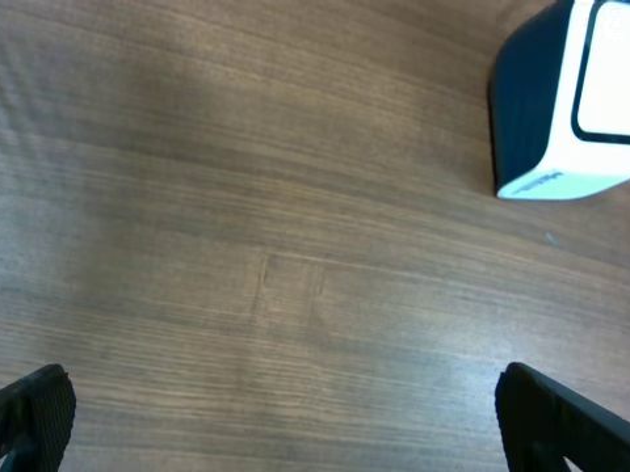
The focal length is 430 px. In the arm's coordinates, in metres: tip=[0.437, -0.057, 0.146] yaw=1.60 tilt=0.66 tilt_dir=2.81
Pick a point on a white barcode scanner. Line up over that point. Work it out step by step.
White barcode scanner: at (584, 70)
Where the gripper would land: (213, 335)
Error right in the image ≈ 0.201 m
Error up in the image ≈ 0.155 m
Image right, in the arm's axes = (cos(yaw), sin(yaw)) = (cos(1.60), sin(1.60)) = (-0.029, 1.000)
Image up, in the arm's axes = (-sin(yaw), cos(yaw)) = (-1.000, -0.029)
Move = error right × image right + error up × image up = 0.201 × (-0.029, 1.000) + 0.155 × (-1.000, -0.029) = (-0.161, 0.197) m
Target = tip + move = (0.437, -0.057) + (-0.161, 0.197) = (0.276, 0.140) m
Distance to move = √((-0.161)² + 0.197²) = 0.254 m
Lined up already (within 0.02 m)? 0.254 ≥ 0.02, so no
